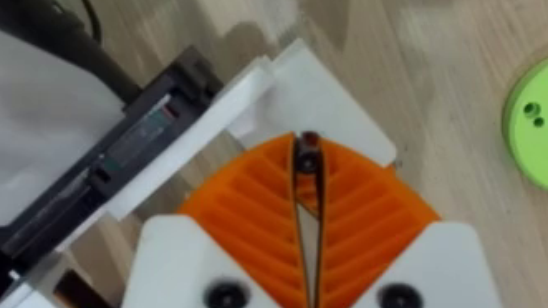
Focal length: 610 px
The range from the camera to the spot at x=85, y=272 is 43.5 centimetres.
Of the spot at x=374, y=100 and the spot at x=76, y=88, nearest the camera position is the spot at x=76, y=88.
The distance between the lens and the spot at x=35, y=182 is 19.7 centimetres.
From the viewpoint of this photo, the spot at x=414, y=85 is 37.6 centimetres away.
